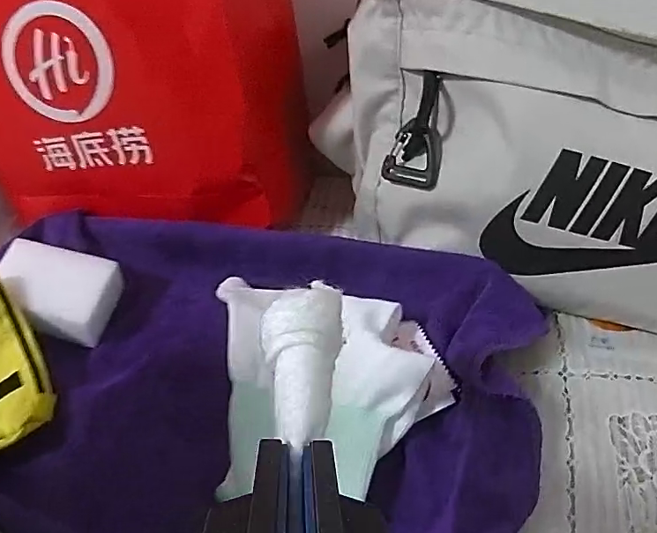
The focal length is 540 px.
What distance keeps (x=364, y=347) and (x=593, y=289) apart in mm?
135

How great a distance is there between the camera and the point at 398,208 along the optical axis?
0.305m

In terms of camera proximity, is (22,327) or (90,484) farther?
(22,327)

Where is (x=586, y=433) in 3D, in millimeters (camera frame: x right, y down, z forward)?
(131, 81, 241)

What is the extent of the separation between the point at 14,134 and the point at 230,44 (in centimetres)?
18.1

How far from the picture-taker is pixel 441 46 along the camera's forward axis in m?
0.270

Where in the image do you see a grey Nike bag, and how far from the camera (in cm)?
(610, 159), 24.3 cm

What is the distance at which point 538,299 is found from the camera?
0.291 m

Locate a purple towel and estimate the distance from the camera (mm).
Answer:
(152,371), 294 mm

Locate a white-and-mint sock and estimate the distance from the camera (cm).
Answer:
[372, 371], 23.5 cm

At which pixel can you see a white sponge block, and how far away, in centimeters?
(59, 283), 30.2 centimeters

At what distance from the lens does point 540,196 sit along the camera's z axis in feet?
0.859

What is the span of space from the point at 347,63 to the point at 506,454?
0.299 meters

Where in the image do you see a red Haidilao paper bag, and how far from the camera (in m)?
[116, 54], 0.276 m

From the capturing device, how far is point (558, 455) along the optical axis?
0.234 metres

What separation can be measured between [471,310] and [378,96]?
13.4cm

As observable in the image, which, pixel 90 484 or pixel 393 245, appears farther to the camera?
pixel 393 245

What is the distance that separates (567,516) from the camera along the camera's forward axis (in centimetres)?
21.0

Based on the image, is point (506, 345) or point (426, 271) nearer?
point (506, 345)

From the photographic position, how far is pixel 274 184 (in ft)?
1.142

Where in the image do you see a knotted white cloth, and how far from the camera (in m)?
[306,353], 0.138 m

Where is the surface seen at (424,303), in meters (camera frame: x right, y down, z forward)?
(0.052, 0.020, 0.289)

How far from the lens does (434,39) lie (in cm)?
27.1
